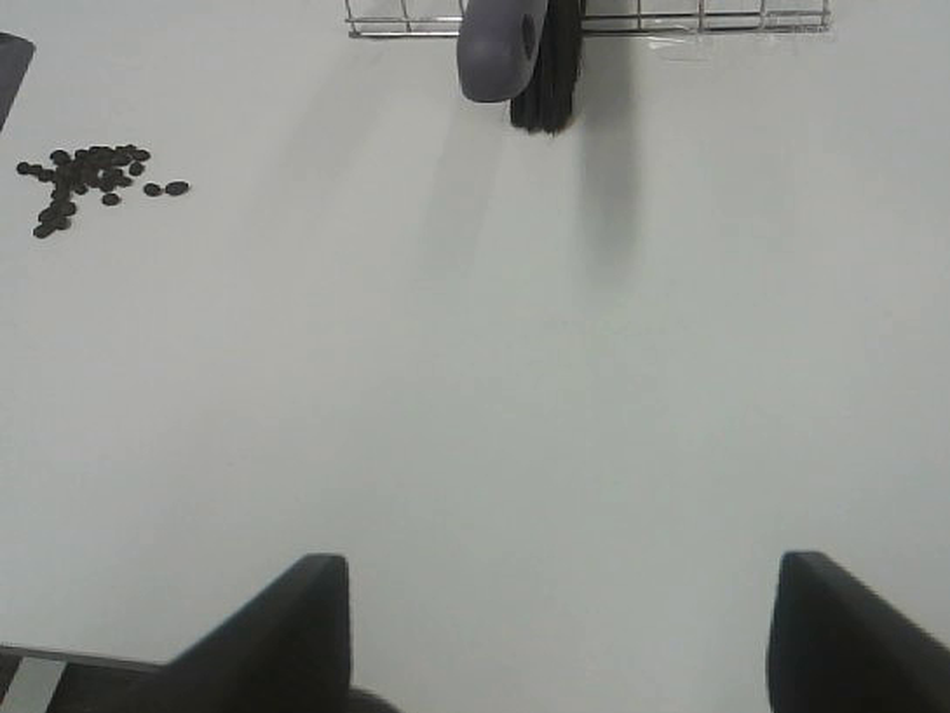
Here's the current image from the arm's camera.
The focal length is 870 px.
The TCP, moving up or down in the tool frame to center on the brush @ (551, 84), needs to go 56 mm up.
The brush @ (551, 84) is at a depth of 494 mm.
